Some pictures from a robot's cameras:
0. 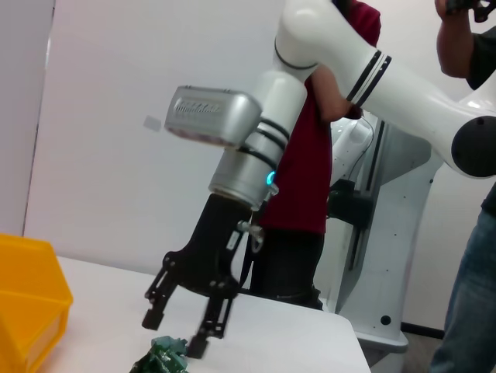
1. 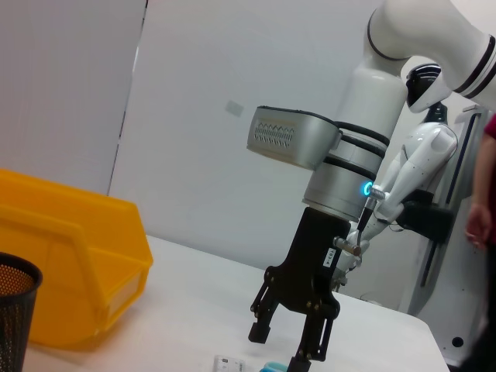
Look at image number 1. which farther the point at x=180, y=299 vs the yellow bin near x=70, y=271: The point at x=180, y=299.
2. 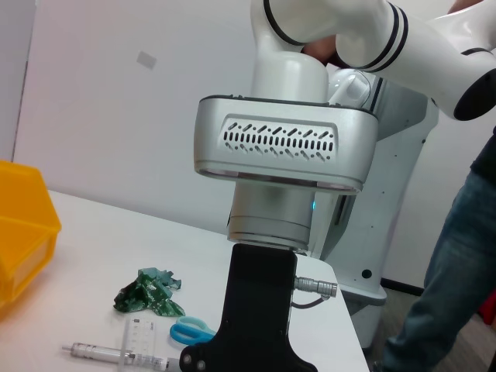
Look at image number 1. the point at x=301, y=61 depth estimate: 82.1 cm.
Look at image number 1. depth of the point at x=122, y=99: 86.2 cm.
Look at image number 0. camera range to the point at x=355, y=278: 206.4 cm.
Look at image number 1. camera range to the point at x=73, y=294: 42.3 cm.
